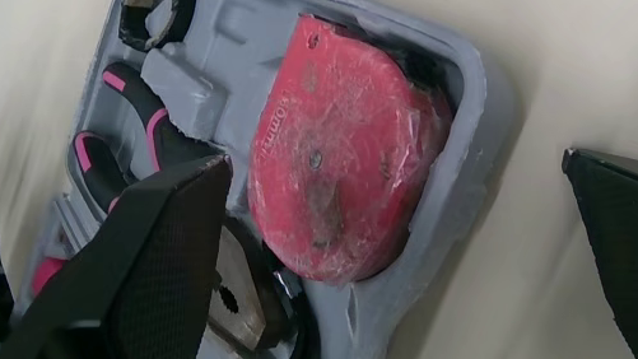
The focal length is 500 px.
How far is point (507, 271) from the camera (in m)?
0.105
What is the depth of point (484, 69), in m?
0.090
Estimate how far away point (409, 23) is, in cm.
10.2
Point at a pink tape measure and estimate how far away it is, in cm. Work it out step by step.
Pixel: (341, 150)
Edge pixels: (297, 272), (385, 46)
Size in pixels = √((385 − 297)² + (272 − 46)²) = 243 px
Real size ≈ 5.4 cm
Depth = focal length × real size ÷ size in pixels = 500 × 5.4 ÷ 243 = 11.1 cm
